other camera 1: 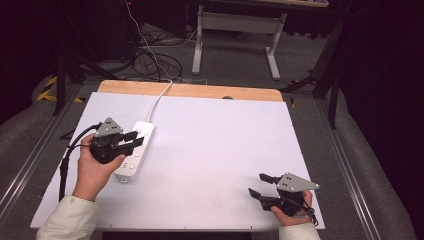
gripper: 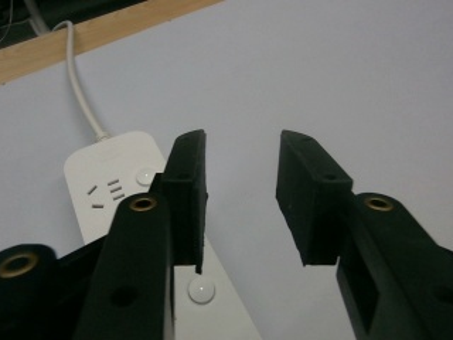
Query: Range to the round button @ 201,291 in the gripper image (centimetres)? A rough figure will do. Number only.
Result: 16
